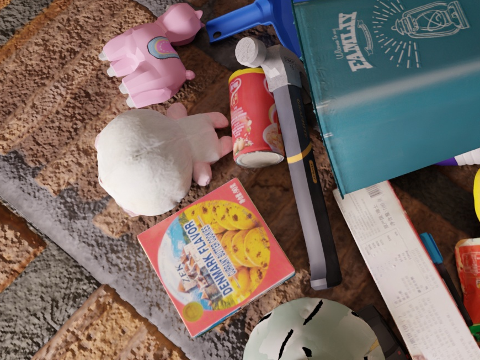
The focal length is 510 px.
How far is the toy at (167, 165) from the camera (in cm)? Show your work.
Endpoints: (94, 145), (232, 145)
Actual span ≈ 17.7 cm
Apparent span = 232 − 94 = 138 px
Distance from the camera = focal length × actual span / apparent span = 510 × 17.7 / 138 = 65.4 cm
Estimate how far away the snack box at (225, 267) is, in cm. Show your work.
Endpoints: (164, 287), (268, 226)
Actual span ≈ 15.0 cm
Apparent span = √((268 − 164)² + (287 − 226)²) = 121 px
Distance from the camera = focal length × actual span / apparent span = 510 × 15.0 / 121 = 63.2 cm
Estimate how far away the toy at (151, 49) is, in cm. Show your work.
Endpoints: (109, 76), (203, 24)
Actual span ≈ 15.1 cm
Apparent span = √((203 − 109)² + (76 − 24)²) = 107 px
Distance from the camera = focal length × actual span / apparent span = 510 × 15.1 / 107 = 72.0 cm
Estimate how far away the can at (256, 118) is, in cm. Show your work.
Endpoints: (245, 68), (260, 167)
Actual span ≈ 13.4 cm
Apparent span = √((260 − 245)² + (167 − 68)²) = 100 px
Distance from the camera = focal length × actual span / apparent span = 510 × 13.4 / 100 = 68.3 cm
